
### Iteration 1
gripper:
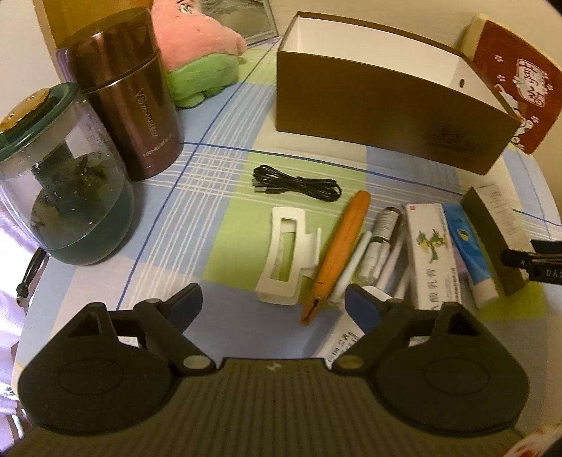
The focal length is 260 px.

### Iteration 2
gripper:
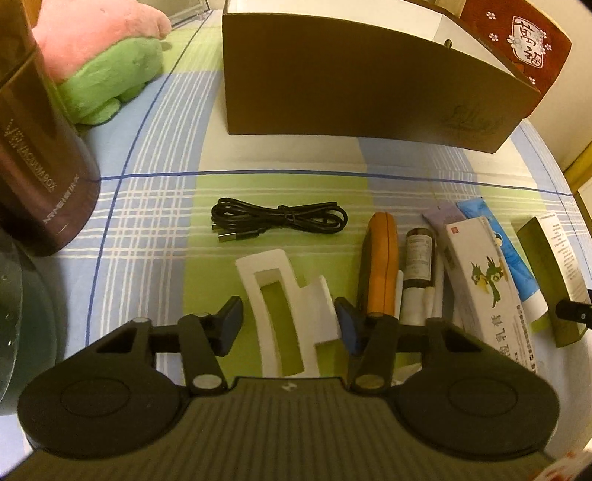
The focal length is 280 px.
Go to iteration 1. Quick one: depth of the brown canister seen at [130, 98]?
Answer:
21.0 cm.

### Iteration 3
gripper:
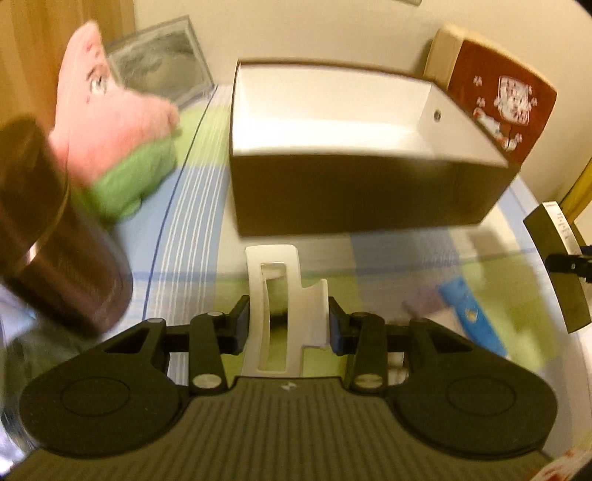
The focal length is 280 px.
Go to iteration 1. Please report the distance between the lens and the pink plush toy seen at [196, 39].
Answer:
28.5 cm.
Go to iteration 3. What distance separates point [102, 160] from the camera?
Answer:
22.4 cm.
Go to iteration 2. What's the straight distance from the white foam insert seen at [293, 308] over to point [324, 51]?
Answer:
17.9 cm.
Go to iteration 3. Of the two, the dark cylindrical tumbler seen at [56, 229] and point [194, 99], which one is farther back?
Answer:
Point [194, 99].
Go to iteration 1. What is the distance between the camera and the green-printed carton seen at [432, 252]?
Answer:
19.4 cm.
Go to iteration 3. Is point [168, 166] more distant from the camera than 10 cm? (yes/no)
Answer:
Yes.
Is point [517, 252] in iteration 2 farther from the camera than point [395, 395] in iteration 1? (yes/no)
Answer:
Yes.
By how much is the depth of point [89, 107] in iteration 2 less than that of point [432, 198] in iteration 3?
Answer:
7.8 cm.
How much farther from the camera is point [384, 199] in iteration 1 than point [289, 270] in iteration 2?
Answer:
11.6 cm.
